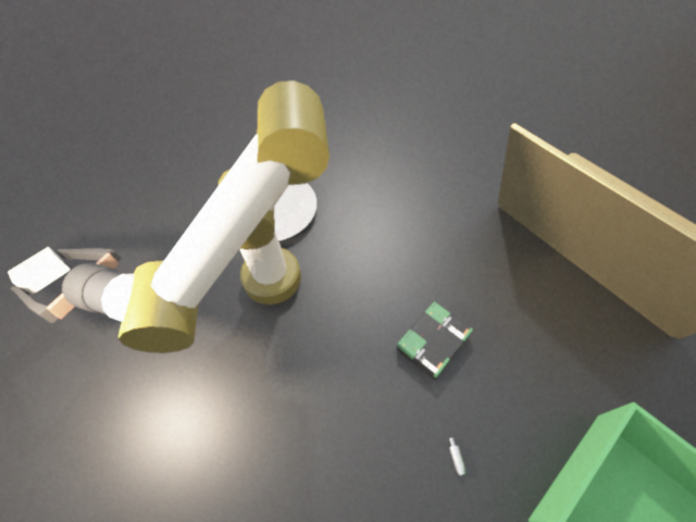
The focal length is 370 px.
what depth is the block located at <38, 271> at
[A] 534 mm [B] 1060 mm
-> [A] 534 mm
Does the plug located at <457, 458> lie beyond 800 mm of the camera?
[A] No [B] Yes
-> [A] No
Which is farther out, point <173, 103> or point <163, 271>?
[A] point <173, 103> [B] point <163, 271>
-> [A] point <173, 103>
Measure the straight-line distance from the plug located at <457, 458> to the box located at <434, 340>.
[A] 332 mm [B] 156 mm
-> [B] 156 mm
